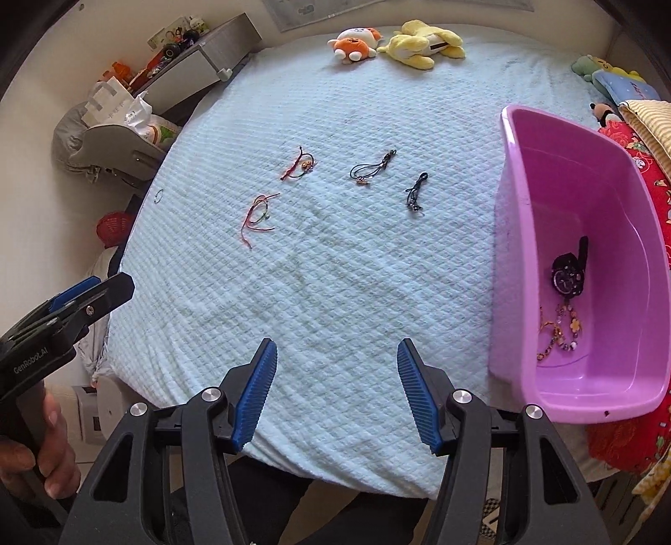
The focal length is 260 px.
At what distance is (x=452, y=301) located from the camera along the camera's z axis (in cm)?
35.3

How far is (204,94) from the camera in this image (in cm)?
79.2

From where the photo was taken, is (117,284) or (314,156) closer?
(117,284)

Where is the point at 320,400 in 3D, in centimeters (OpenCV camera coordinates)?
(-2.6, 17.3, 36.5)

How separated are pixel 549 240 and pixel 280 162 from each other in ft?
1.851

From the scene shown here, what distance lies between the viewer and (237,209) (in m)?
0.523

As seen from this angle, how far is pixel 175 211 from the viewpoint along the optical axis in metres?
0.602

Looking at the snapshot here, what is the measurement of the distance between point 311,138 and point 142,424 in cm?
60.5

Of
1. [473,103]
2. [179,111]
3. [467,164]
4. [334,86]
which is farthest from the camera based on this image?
[179,111]

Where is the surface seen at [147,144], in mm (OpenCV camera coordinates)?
(-774, -582, 716)

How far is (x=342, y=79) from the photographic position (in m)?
0.568

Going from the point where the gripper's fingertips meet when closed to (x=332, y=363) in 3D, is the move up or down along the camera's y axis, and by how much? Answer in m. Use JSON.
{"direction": "down", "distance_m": 0.080}

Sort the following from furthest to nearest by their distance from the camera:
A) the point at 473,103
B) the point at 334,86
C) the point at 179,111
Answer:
the point at 179,111, the point at 334,86, the point at 473,103

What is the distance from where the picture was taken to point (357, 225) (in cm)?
42.6

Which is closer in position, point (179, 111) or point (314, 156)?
point (314, 156)

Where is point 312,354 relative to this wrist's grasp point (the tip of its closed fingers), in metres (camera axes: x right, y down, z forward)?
(-0.040, 0.070, 0.260)

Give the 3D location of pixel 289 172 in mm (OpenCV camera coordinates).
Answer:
(-102, -242, 503)

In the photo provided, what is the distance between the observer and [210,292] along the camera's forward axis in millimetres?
483

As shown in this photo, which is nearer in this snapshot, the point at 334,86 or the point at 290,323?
the point at 290,323

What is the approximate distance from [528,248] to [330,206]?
0.342 m

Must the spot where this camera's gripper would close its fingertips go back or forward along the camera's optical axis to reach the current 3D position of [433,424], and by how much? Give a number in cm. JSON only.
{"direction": "back", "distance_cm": 5.7}

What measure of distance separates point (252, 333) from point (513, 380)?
1.294ft

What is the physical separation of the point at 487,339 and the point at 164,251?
740mm

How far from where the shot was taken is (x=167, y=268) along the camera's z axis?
0.547 m

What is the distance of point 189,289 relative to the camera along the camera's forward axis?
504mm

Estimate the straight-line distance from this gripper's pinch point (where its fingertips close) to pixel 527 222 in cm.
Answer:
19.6

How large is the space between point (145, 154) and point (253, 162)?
679 mm
